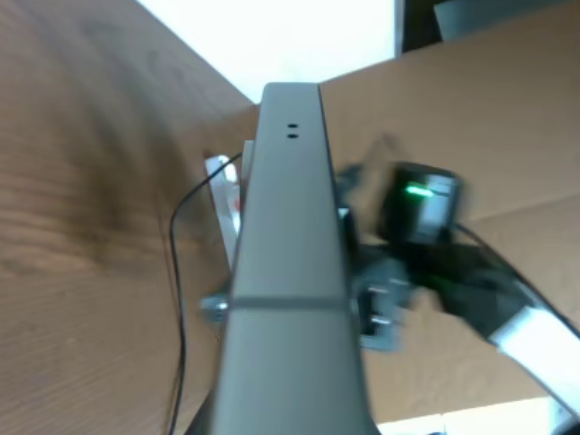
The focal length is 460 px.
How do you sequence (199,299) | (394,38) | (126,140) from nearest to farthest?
(126,140), (199,299), (394,38)

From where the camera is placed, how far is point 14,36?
375 millimetres

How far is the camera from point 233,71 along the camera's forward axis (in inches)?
37.11

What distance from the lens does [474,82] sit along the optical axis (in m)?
1.02

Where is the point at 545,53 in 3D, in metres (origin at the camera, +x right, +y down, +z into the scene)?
(0.558, -0.359, 0.989)

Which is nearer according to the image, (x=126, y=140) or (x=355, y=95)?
(x=126, y=140)

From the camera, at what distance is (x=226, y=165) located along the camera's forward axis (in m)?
0.71

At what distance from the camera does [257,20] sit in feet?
2.50

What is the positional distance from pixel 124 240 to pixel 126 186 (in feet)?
0.21

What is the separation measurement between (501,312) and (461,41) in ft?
2.76

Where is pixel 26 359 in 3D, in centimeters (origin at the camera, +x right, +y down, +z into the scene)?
(-17.5, 9.4, 30.7)

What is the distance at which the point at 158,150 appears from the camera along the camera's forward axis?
1.893 ft

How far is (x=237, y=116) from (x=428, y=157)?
1.443ft

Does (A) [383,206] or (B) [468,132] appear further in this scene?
(B) [468,132]

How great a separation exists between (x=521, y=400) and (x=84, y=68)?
40.16 inches

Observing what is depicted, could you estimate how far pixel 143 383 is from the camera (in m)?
0.43

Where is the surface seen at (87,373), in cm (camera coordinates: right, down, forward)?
(-15.8, 12.1, 35.9)

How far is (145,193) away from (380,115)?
70.5 centimetres

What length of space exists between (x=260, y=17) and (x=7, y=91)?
1.619ft

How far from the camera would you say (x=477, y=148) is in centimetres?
102.0

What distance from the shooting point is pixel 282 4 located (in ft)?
2.40

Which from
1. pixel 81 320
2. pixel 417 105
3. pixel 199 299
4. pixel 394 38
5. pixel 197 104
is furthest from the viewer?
pixel 417 105

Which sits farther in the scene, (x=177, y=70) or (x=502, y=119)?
(x=502, y=119)
